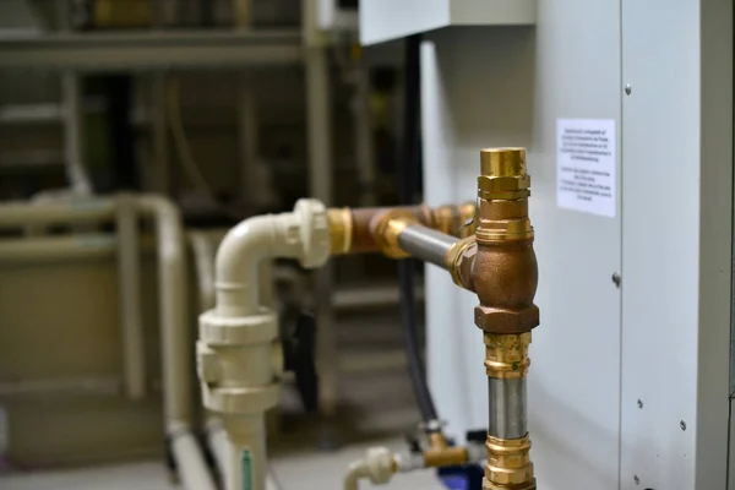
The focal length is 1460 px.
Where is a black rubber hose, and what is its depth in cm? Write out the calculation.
Pixel: (408, 196)
Edge pixels: (408, 38), (426, 420)
Apparent size = √((426 − 408)² + (420 − 38)²) = 382 px
Physical size ≈ 49.5 cm
Depth = focal length × physical size ÷ apparent size = 1460 × 49.5 ÷ 382 = 189.2 cm
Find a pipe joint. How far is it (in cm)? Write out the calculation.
Pixel: (238, 328)
Edge pixels: (200, 330), (277, 327)
Apparent size = √((277 − 200)² + (330 − 327)²) = 77 px
Physical size ≈ 9.0 cm
Depth = focal length × physical size ÷ apparent size = 1460 × 9.0 ÷ 77 = 170.6 cm
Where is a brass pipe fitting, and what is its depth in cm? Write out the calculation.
Pixel: (504, 246)
Edge pixels: (501, 148), (506, 332)
Apparent size = √((506 − 501)² + (332 − 148)²) = 184 px
Physical size ≈ 17.5 cm
Depth = focal length × physical size ÷ apparent size = 1460 × 17.5 ÷ 184 = 138.9 cm
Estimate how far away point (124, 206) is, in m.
2.839
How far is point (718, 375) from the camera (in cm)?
133.9
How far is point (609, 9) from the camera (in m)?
1.441
